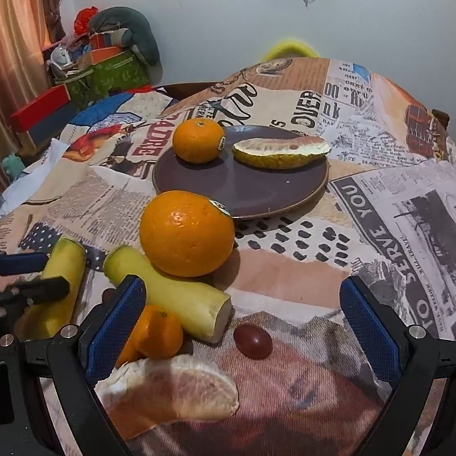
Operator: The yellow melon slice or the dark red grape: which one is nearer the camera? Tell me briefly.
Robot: Going with the dark red grape.
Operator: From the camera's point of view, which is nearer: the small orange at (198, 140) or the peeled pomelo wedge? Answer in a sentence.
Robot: The nearer one is the peeled pomelo wedge.
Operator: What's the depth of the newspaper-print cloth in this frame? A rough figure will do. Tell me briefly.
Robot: About 231 millimetres.
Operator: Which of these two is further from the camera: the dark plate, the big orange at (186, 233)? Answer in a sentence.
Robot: The dark plate is the farther one.
